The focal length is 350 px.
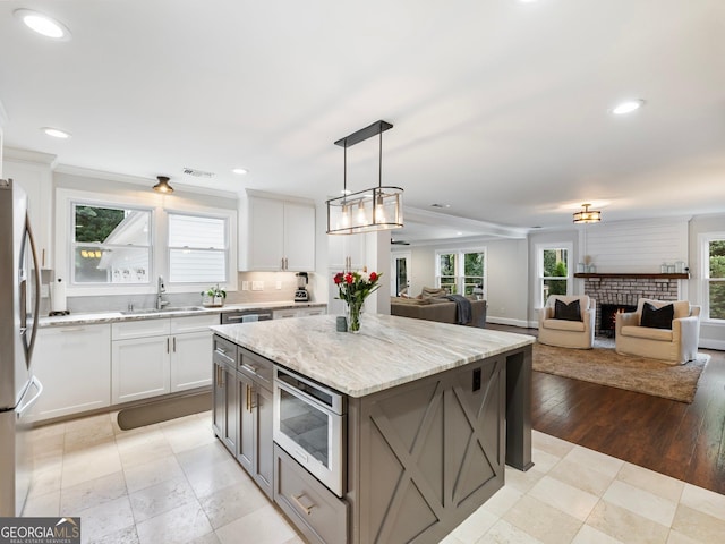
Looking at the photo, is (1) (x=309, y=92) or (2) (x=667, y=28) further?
(1) (x=309, y=92)

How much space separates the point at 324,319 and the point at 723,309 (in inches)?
290

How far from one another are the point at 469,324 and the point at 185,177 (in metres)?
6.17

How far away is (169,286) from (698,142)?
17.6ft

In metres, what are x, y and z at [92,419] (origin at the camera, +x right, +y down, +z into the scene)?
(-2.51, 1.37, 3.21)

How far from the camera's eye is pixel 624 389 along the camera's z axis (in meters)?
4.01

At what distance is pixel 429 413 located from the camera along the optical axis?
1724 millimetres

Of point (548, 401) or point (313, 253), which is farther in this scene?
point (313, 253)

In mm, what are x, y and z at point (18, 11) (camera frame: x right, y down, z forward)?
(-1406, -1063, 1413)

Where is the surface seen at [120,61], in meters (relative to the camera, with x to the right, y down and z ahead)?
(-1.22, -1.06, 1.74)

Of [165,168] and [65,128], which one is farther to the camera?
[165,168]

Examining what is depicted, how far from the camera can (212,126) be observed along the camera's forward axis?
2.53m

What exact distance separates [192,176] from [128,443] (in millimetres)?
2675

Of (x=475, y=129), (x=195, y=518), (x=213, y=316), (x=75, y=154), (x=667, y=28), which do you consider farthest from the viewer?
(x=213, y=316)

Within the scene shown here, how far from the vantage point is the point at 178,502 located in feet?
6.76

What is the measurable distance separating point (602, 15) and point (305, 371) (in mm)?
1977

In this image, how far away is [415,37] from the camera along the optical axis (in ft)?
5.09

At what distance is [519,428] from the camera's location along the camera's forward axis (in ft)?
7.73

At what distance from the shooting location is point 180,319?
3.73 metres

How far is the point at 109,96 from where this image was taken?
2.10m

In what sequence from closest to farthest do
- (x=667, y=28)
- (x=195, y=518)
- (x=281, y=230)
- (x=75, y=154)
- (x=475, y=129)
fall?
(x=667, y=28), (x=195, y=518), (x=475, y=129), (x=75, y=154), (x=281, y=230)

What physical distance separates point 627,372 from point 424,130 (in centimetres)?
442

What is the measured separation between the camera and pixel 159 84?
195 centimetres
